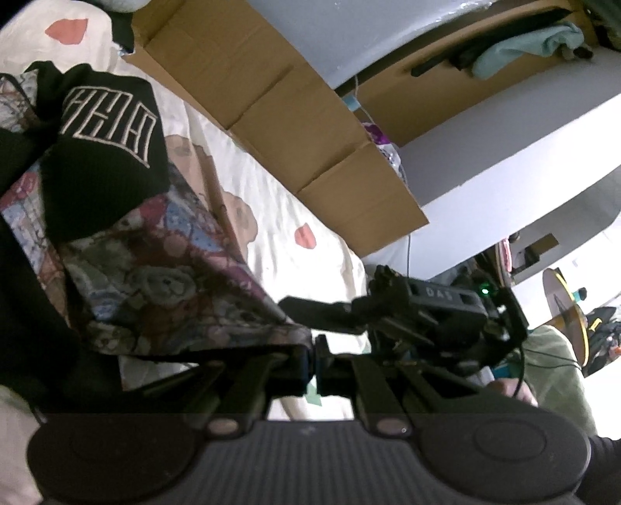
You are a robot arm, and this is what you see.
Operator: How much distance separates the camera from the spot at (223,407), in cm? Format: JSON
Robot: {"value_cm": 6.8}
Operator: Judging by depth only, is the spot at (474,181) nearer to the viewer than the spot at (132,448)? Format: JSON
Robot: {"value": false}
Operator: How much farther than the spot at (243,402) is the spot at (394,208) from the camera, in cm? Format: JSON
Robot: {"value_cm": 52.3}
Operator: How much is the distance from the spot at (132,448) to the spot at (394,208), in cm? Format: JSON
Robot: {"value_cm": 61.6}
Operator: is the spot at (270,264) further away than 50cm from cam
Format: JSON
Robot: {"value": false}
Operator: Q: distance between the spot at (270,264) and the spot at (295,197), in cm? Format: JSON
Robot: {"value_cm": 27.0}
